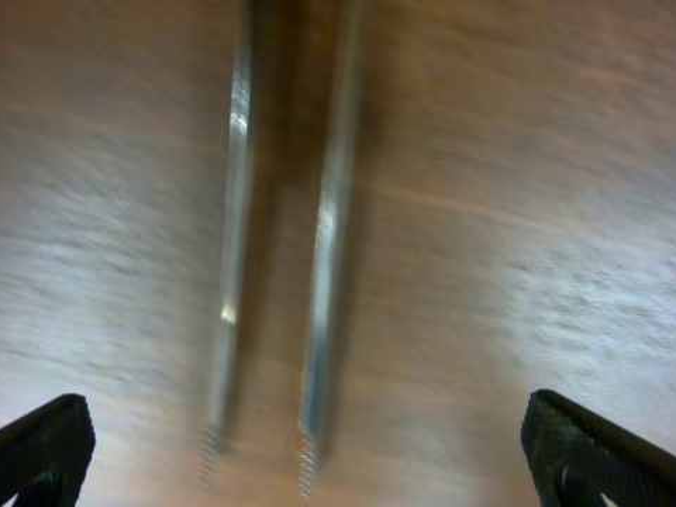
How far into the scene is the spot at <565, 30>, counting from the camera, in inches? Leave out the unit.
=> 4.1
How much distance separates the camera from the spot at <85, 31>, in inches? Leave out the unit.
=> 4.1
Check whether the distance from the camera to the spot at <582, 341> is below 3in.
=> No.
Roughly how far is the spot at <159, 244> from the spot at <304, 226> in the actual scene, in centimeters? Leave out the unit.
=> 4.5
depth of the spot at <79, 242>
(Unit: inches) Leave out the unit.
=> 5.4
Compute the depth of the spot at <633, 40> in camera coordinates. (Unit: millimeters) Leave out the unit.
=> 104
